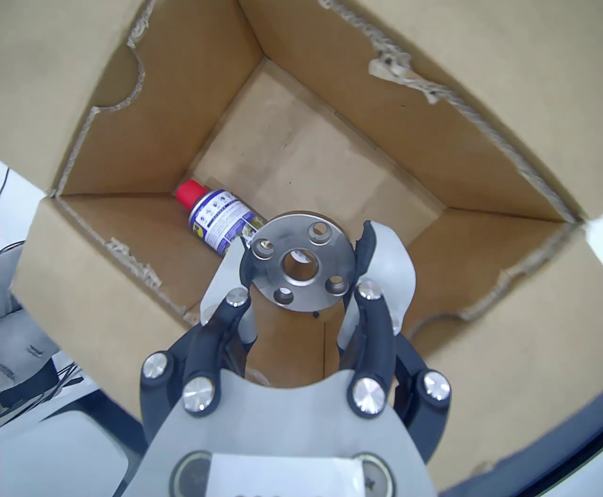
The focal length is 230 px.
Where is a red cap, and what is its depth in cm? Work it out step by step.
Location: (191, 192)
Edges: (180, 203), (198, 183)
Size in pixels = sqrt((198 - 180)^2 + (203 - 183)^2) = 27 px
Real size ≈ 3.2 cm
Depth = focal length * real size / size in pixels = 230 * 3.2 / 27 = 27.3 cm
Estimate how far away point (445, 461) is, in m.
0.163
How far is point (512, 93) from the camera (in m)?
0.104
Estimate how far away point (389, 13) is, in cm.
10.7
